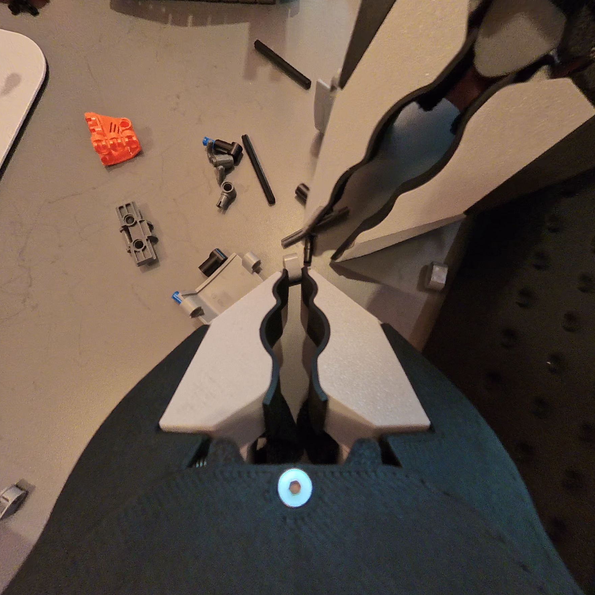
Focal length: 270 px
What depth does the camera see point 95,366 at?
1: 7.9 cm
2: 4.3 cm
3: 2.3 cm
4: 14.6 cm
4
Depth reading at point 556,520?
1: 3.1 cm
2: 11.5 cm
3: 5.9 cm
2
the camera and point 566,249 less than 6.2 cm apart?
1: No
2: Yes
1
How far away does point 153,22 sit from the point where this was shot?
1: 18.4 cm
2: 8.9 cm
1
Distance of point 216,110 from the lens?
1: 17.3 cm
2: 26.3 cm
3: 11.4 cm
1
